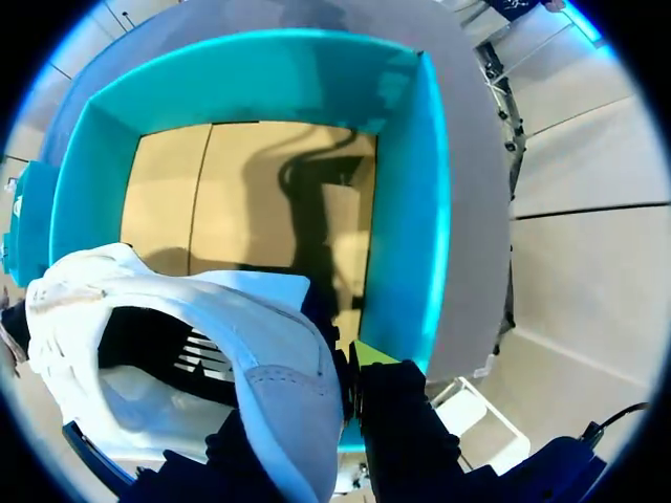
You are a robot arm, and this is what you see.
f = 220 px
[request] Measure how far point (x=342, y=140) and point (x=499, y=311) are from each other. I need it in centimeters.
[reply] Around 34.0 centimetres.
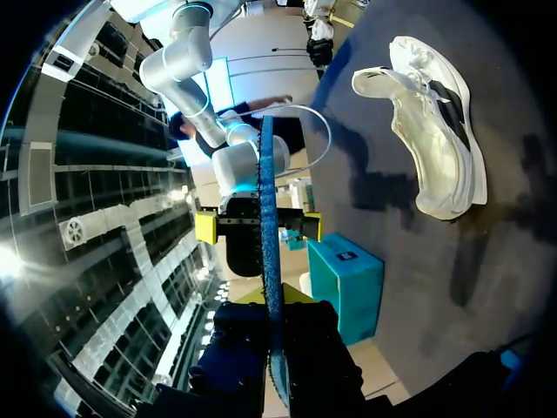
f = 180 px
[request] Measure how far the insole at pixel (x=267, y=219) and point (x=150, y=342) are from each other. I need it in centimeters.
[reply] Around 561.6 centimetres.
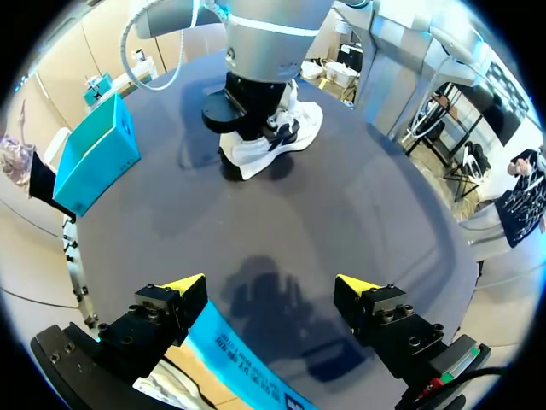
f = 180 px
[request] Measure how far point (x=145, y=100) and point (x=384, y=272) are from each other. I need it in centimeters.
[reply] Around 103.6 centimetres.
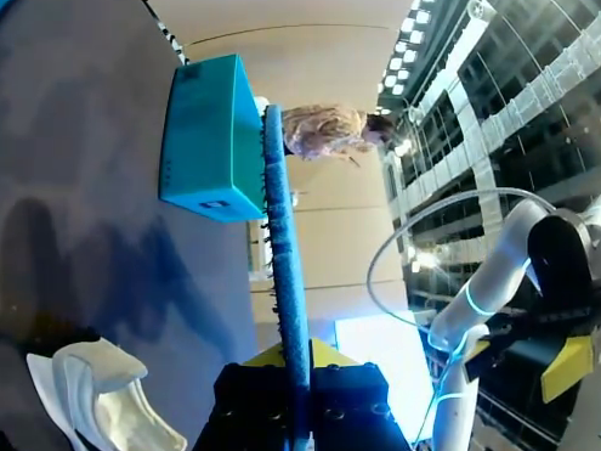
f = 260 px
[request] Measure how far point (x=485, y=103) and point (x=412, y=285) are from each other. I need it in centimeters.
[reply] Around 495.2 centimetres.
